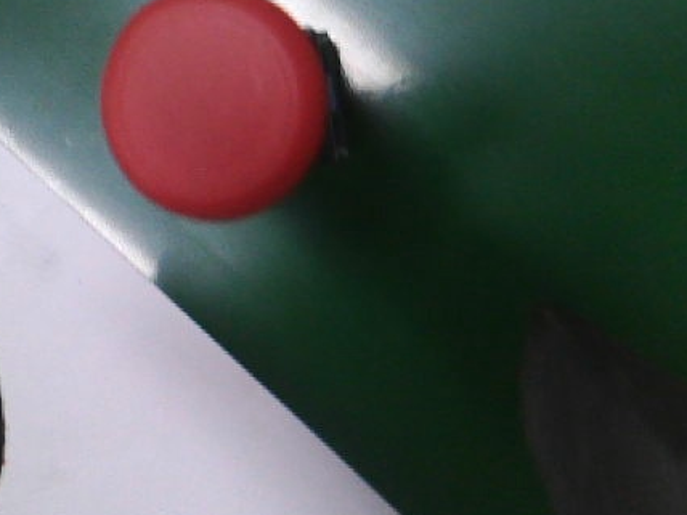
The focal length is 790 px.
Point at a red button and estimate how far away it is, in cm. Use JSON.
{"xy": [214, 84], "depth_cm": 10.4}
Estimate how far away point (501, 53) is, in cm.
19.2
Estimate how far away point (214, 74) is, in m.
0.10
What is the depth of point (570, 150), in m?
0.19
